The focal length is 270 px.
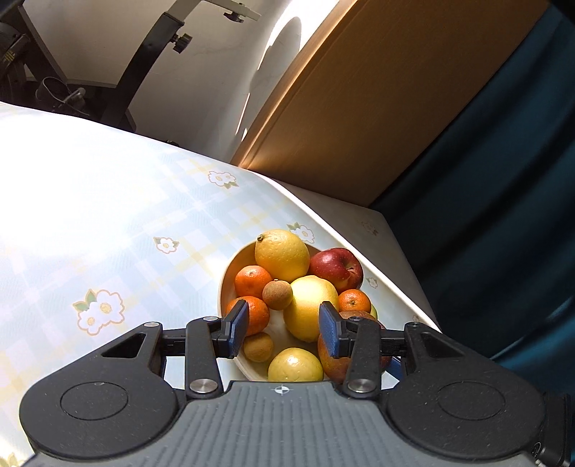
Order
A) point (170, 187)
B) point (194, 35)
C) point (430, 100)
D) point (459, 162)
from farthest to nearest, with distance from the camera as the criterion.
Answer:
1. point (194, 35)
2. point (459, 162)
3. point (430, 100)
4. point (170, 187)

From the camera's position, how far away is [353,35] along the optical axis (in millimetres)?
276

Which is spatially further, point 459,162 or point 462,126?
point 459,162

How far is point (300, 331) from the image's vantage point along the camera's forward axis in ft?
0.761

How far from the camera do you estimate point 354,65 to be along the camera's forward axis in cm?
31.6

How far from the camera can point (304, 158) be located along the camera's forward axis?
0.445m

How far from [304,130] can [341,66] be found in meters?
0.121

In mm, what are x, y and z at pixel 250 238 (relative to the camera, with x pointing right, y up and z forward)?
(-41, 6, 308)

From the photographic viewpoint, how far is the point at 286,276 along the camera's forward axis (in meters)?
0.250

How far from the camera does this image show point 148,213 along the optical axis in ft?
0.816

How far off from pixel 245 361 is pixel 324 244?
0.227 meters

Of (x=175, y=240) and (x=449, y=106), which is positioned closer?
(x=175, y=240)

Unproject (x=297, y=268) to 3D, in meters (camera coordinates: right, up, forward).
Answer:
(0.011, -0.023, 0.251)

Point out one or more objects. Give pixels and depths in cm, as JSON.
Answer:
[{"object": "brown kiwi-like fruit", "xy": [276, 295], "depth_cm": 21.4}, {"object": "yellow citrus", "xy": [282, 254], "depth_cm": 24.6}, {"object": "bowl", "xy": [225, 283], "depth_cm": 21.9}, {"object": "big apple", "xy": [330, 370], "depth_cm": 19.5}]

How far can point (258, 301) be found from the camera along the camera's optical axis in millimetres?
210

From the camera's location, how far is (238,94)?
0.594 meters

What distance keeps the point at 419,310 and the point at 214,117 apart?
0.779 m

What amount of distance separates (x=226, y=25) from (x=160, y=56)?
237mm
